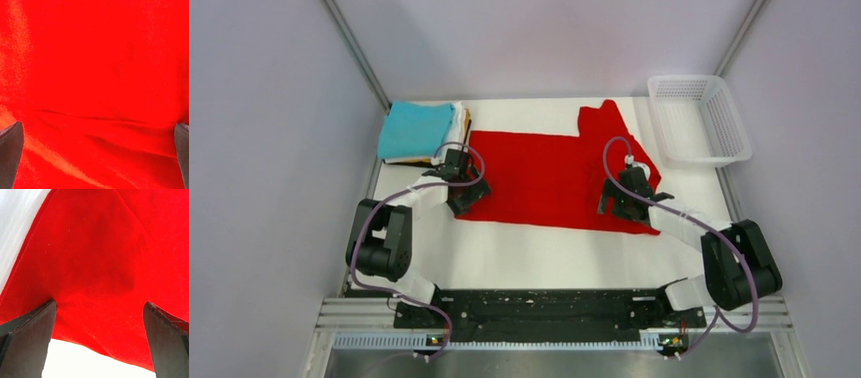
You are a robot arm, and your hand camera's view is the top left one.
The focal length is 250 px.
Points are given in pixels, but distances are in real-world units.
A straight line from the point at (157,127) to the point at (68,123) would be 5.3 cm long.
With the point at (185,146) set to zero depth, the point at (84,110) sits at 2.3 cm.
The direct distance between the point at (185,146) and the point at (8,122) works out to 10.8 cm.
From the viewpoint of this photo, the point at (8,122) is 16.4 cm away.
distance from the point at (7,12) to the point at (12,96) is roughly 5.0 cm
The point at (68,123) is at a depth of 15.6 cm.
